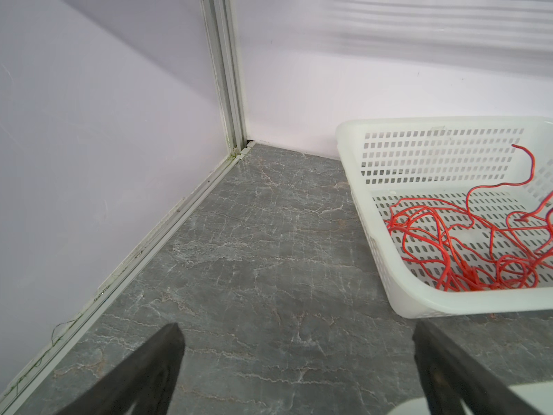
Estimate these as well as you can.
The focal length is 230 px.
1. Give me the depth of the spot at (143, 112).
The depth is 33.8 centimeters.
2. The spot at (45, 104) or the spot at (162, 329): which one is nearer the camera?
Closer: the spot at (162, 329)
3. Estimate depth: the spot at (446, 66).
Its depth is about 33.1 centimeters.
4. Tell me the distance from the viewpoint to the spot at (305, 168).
Around 43.5 centimeters.
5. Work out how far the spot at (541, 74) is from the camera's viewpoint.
That's 29.4 centimeters.
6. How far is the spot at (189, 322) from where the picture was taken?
Roughly 25.4 centimeters from the viewpoint.
